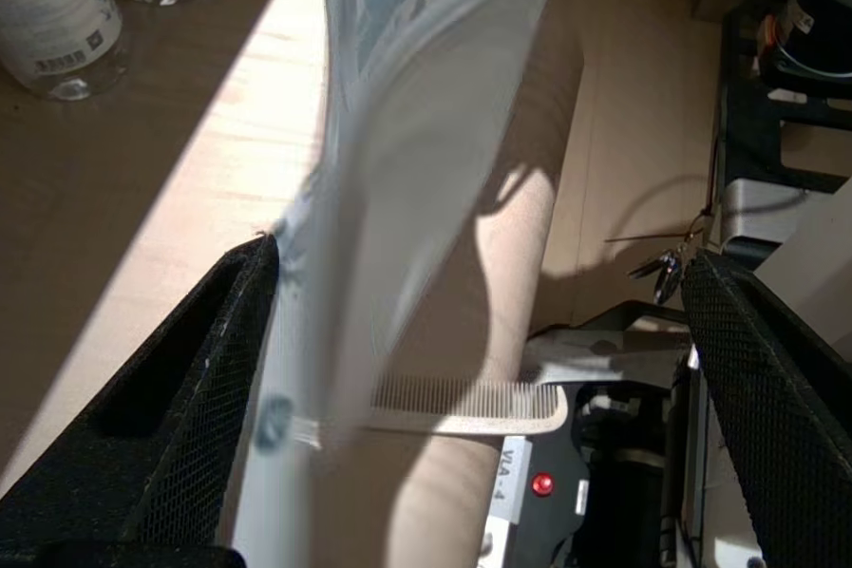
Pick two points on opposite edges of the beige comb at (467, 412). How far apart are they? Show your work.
Actual size ≈ 2.6 cm
Opposite edges: (466, 434), (469, 379)
Size in pixels = √((469 − 466)² + (434 − 379)²) = 55 px
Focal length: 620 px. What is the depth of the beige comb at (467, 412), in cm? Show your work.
Depth = focal length × actual size ÷ size in pixels = 620 × 2.6 ÷ 55 = 29.3 cm
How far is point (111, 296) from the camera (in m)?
0.301
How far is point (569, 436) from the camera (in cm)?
80.1
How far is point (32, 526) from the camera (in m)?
0.064
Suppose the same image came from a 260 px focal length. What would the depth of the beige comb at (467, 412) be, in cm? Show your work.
Depth = focal length × actual size ÷ size in pixels = 260 × 2.6 ÷ 55 = 12.3 cm
